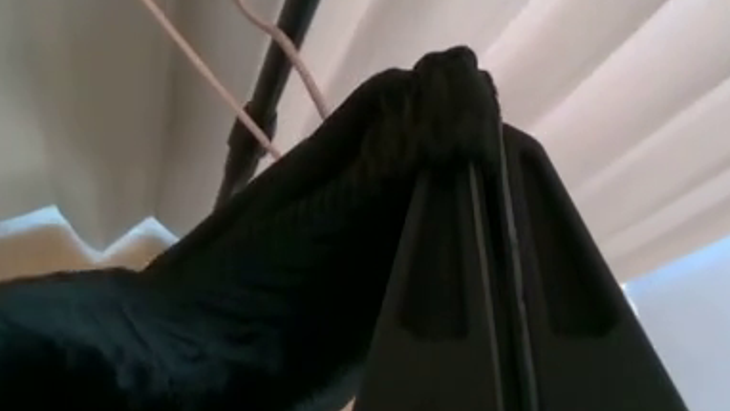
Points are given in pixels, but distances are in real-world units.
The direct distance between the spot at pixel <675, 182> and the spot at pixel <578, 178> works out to 18 cm.
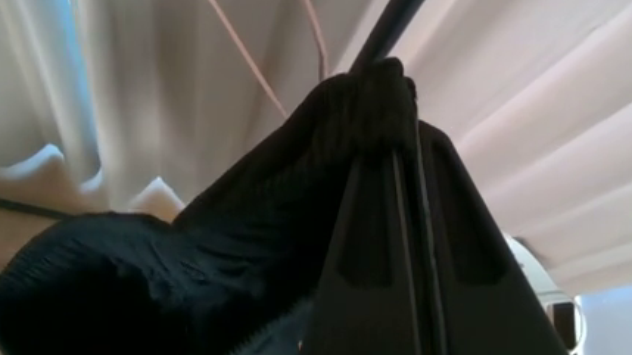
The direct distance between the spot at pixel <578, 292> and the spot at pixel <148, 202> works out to 127 cm.
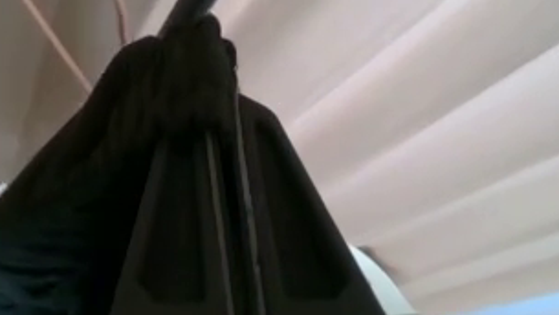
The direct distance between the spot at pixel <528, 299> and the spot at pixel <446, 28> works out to 89 cm.
